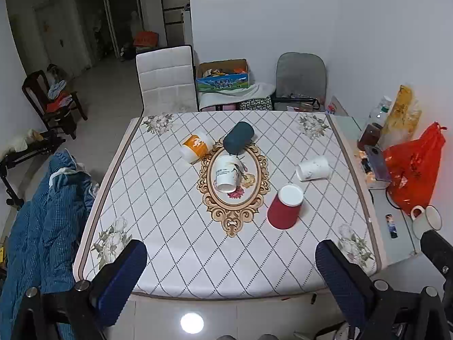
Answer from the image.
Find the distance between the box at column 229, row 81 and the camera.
The camera is 123.4 cm from the box at column 229, row 81.
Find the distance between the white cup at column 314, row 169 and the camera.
The camera is 58.3 cm from the white cup at column 314, row 169.
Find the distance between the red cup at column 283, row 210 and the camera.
The camera is 47.2 cm from the red cup at column 283, row 210.
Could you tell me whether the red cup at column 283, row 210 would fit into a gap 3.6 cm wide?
No.
